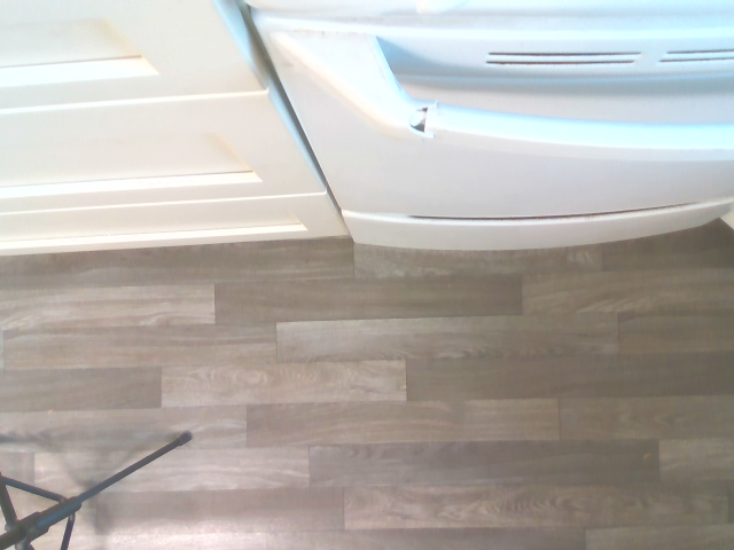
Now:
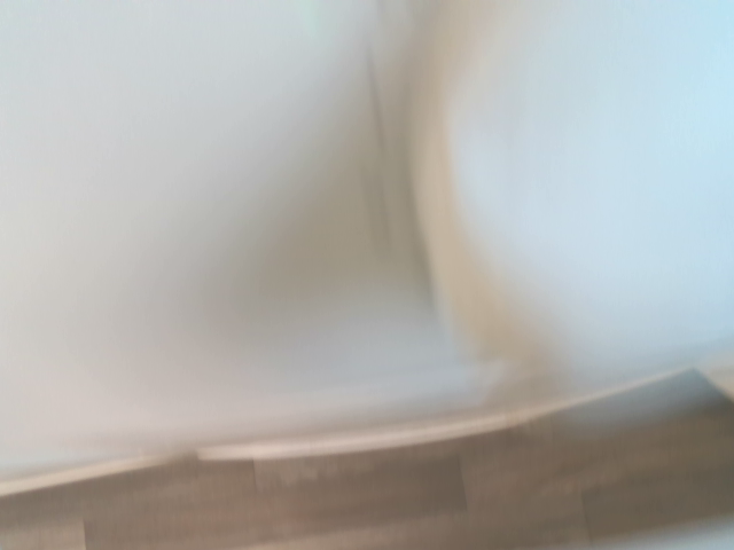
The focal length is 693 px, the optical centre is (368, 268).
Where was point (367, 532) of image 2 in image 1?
[439, 322]
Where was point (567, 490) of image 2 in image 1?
[607, 311]
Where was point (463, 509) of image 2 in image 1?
[519, 314]
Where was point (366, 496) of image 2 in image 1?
[441, 295]
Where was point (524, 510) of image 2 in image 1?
[569, 322]
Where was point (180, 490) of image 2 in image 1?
[292, 270]
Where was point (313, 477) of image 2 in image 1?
[400, 274]
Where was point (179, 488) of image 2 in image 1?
[291, 268]
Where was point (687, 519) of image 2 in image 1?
[703, 346]
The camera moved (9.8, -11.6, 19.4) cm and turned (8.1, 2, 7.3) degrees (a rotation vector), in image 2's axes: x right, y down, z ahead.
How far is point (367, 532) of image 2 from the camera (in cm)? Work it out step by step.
In image 1: (439, 322)
Lens distortion: small
Corrected for the turn = (439, 322) rotated by (-8.1, -2, -7.3) degrees = (429, 414)
Disparity in y = 414 - 532 = -118 px
Pixels from centre = 414 - 268 = 146 px
Depth = (focal length * move down - pixels from centre * move ahead) / disparity = (693 * (-11.6) - 146 * 19.4) / (-118) = (-8038.8 - 2832.4) / (-118) = -10871.2 / (-118) = 92.1 cm
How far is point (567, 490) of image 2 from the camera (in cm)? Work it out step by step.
In image 1: (607, 311)
Lens distortion: small
Corrected for the turn = (607, 311) rotated by (-8.1, -2, -7.3) degrees = (594, 380)
Disparity in y = 380 - 490 = -110 px
Pixels from centre = 380 - 268 = 112 px
Depth = (focal length * move down - pixels from centre * move ahead) / disparity = (693 * (-11.6) - 112 * 19.4) / (-110) = (-8038.8 - 2172.8) / (-110) = -10211.6 / (-110) = 92.8 cm
